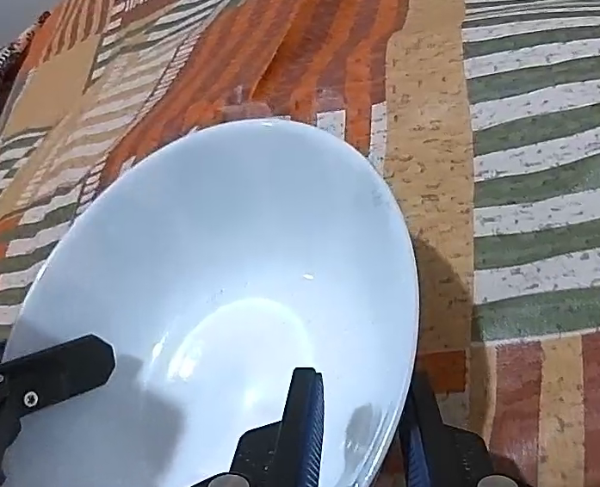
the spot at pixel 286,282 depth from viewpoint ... 16.8 cm
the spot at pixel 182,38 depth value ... 39.5 cm
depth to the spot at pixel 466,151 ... 18.2 cm
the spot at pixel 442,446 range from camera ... 8.5 cm
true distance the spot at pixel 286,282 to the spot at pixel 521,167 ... 8.8 cm
